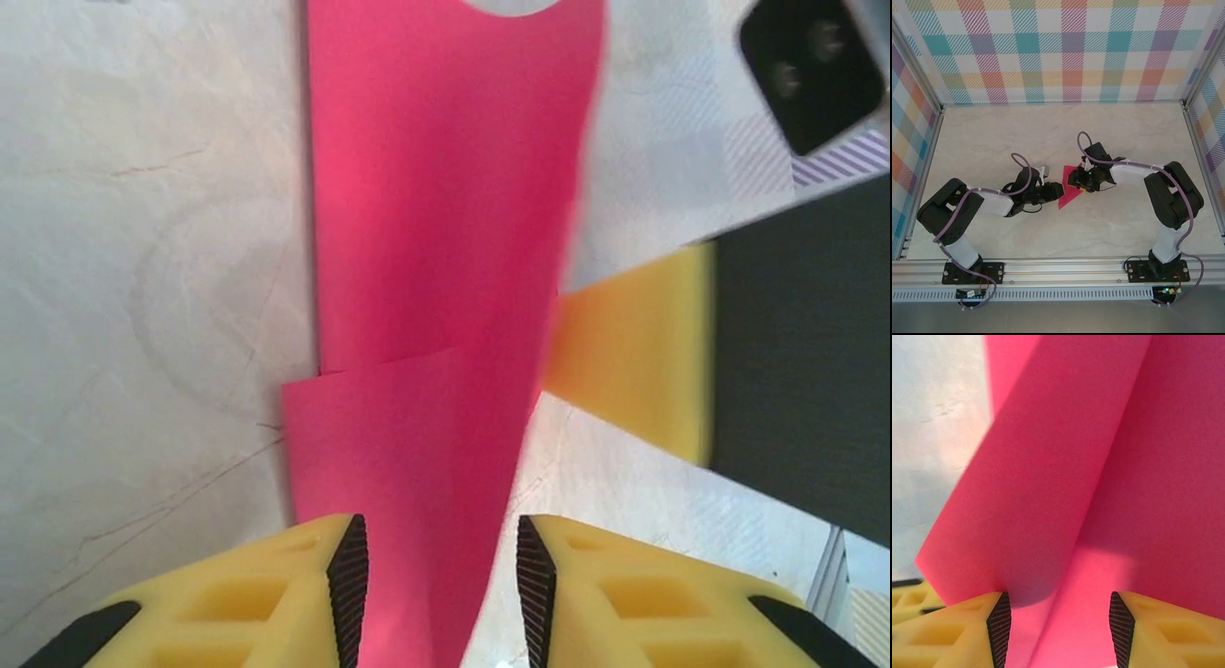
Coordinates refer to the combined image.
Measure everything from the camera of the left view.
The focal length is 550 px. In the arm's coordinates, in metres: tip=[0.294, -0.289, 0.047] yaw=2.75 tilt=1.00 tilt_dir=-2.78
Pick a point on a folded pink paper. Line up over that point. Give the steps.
Folded pink paper: at (445, 209)
Where the gripper would land: (333, 522)
Error right in the picture ≈ 0.025 m
Error up in the picture ≈ 0.072 m
Picture right, in the arm's axes = (cos(yaw), sin(yaw)) = (cos(2.75), sin(2.75)) = (-0.924, 0.382)
Picture up, in the arm's axes = (-sin(yaw), cos(yaw)) = (-0.382, -0.924)
Move = error right · picture right + error up · picture up = 0.025 · (-0.924, 0.382) + 0.072 · (-0.382, -0.924) = (-0.051, -0.057) m
Target = tip + move = (0.294, -0.289) + (-0.051, -0.057) = (0.243, -0.346) m
Distance to move = √((-0.051)² + (-0.057)²) = 0.076 m
Lined up to begin with (within 0.02 m)? 0.076 ≥ 0.02, so no
